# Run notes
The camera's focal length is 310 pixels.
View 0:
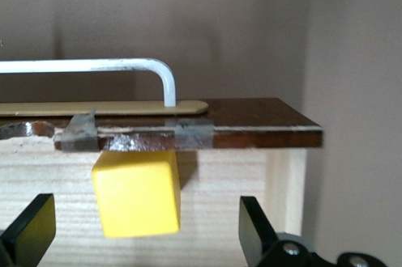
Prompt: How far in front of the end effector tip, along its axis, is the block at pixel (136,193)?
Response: 26 millimeters

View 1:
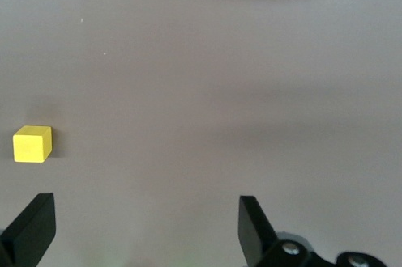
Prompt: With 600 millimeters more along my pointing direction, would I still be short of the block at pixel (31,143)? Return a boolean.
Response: false

